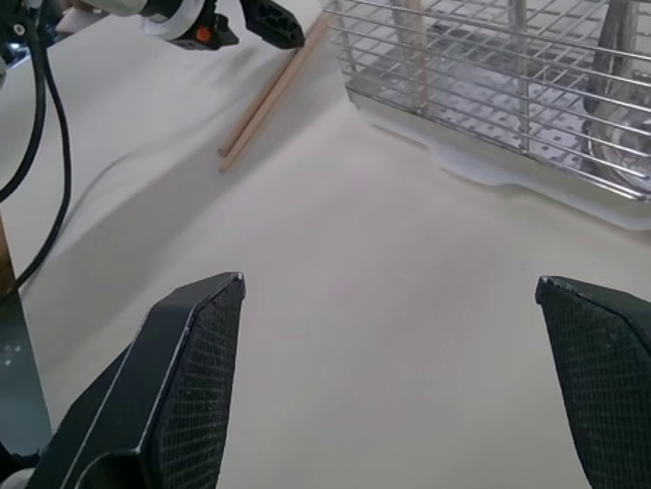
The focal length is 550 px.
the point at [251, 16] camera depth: 431 mm
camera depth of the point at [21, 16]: 296 mm
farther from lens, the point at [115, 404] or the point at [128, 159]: the point at [128, 159]
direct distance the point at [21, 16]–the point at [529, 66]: 265 mm
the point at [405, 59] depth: 306 mm
